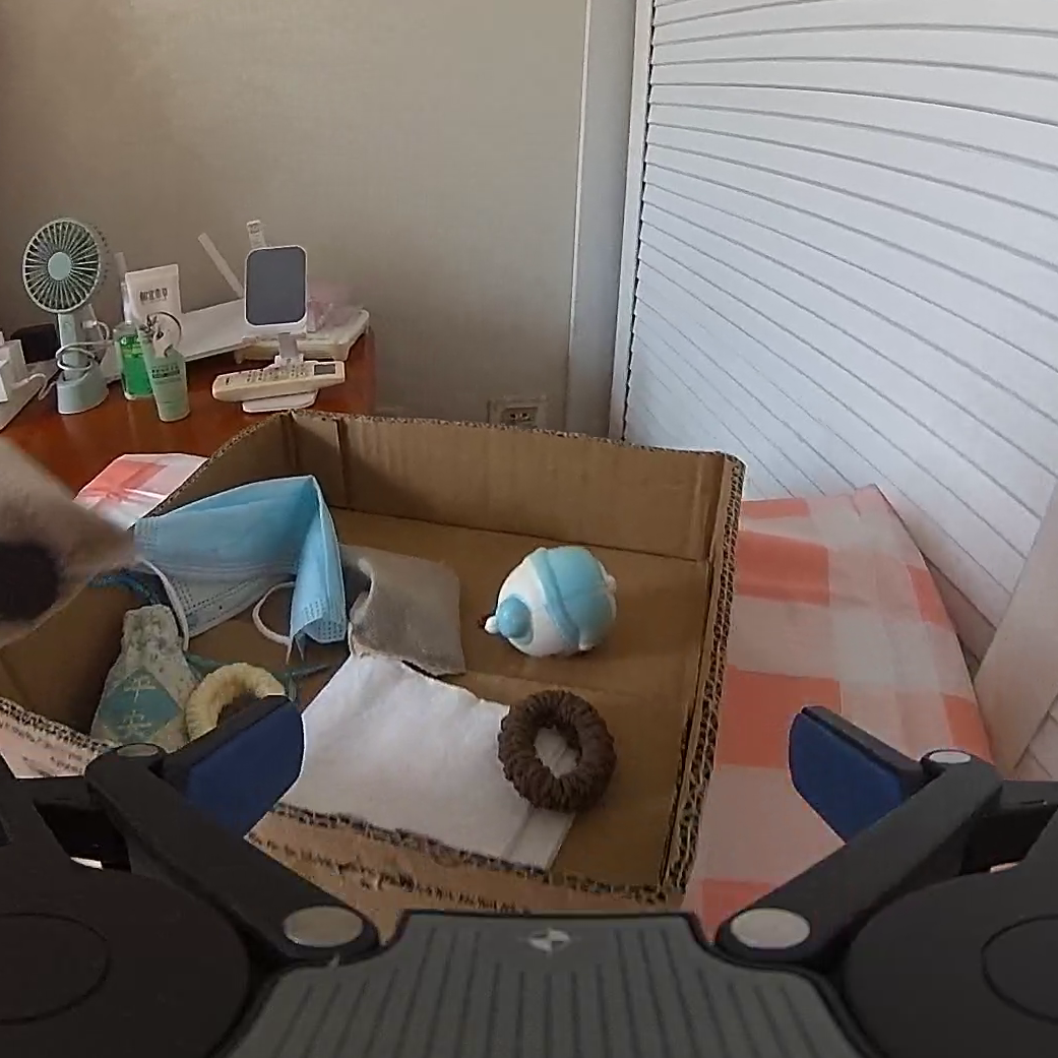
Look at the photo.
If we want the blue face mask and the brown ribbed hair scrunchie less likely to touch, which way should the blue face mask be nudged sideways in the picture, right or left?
left
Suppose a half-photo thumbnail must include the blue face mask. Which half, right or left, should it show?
left
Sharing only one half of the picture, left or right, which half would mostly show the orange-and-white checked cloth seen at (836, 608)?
right
